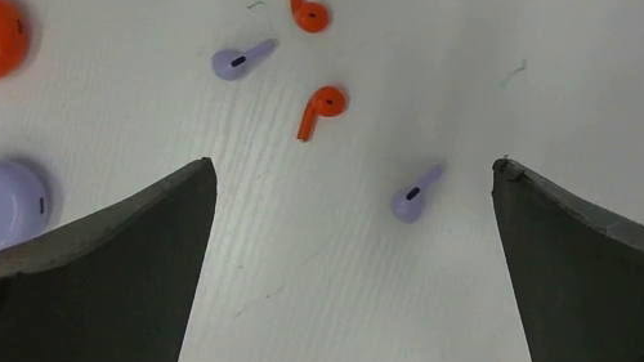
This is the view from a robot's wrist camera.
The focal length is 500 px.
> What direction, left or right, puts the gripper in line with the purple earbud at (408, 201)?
right
